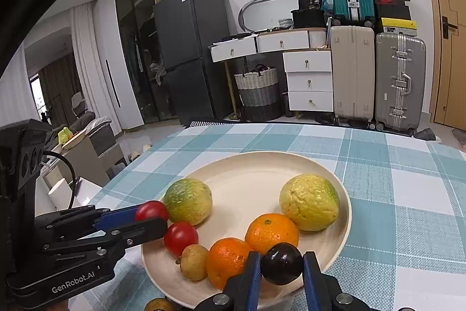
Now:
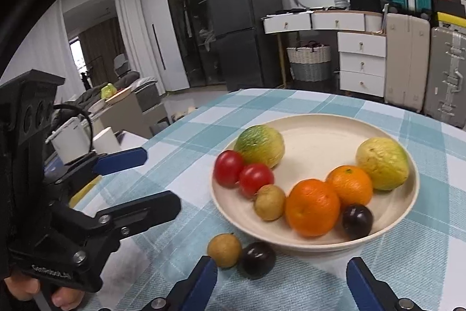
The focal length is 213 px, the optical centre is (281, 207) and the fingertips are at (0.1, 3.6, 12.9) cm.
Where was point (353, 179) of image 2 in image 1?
[272, 230]
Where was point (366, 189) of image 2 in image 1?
[289, 238]
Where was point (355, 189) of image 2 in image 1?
[275, 241]
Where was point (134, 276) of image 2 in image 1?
out of view
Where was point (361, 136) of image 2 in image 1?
[293, 170]
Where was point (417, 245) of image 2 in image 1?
[357, 285]
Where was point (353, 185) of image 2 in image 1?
[273, 236]
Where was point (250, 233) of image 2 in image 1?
[174, 300]
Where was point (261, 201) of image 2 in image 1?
[184, 264]
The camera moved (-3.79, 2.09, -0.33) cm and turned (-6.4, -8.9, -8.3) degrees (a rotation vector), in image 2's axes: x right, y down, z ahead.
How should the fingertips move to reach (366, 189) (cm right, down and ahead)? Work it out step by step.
Match in image 1: (289, 238)
Lens distortion: too large to triangulate
Estimated depth ≈ 15.1 cm
Right of the camera ≈ 6.4 cm
Down from the camera ≈ -1.3 cm
From the fingertips = (right, down, depth) - fingertips = (6.4, -1.3, 15.1) - (0.1, 3.6, 12.9) = (6.3, -4.9, 2.2) cm
Between the fingers? no
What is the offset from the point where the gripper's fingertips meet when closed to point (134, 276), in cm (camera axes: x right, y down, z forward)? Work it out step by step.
Match in image 1: out of view, so can't triangulate
Estimated depth ≈ 15.4 cm
Right of the camera ≈ -13.5 cm
Down from the camera ≈ 6.3 cm
From the fingertips = (right, down, depth) - fingertips = (-13.5, 6.3, 15.4) - (0.1, 3.6, 12.9) = (-13.6, 2.7, 2.5) cm
Between the fingers? no
